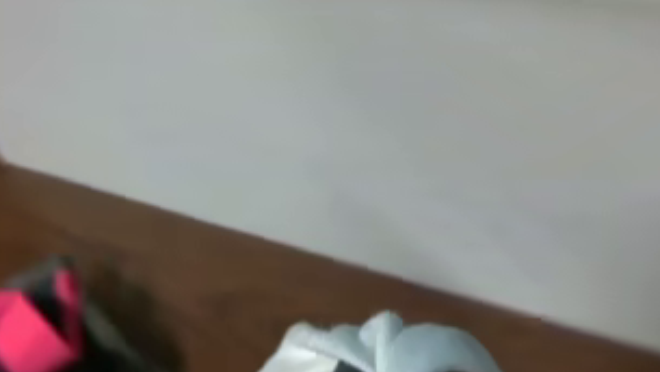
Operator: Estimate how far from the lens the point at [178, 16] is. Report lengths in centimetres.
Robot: The point at [178, 16] sits about 69.2 cm away.
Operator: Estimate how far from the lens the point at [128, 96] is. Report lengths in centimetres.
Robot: The point at [128, 96] sits about 83.0 cm away.
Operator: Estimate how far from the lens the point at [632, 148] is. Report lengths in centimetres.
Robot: The point at [632, 148] sits about 51.5 cm away.
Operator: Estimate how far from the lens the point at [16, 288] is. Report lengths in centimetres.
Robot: The point at [16, 288] sits about 78.7 cm away.
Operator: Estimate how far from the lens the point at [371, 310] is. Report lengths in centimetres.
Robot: The point at [371, 310] sits about 76.4 cm away.
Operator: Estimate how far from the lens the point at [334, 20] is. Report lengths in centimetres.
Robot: The point at [334, 20] sits about 59.0 cm away.
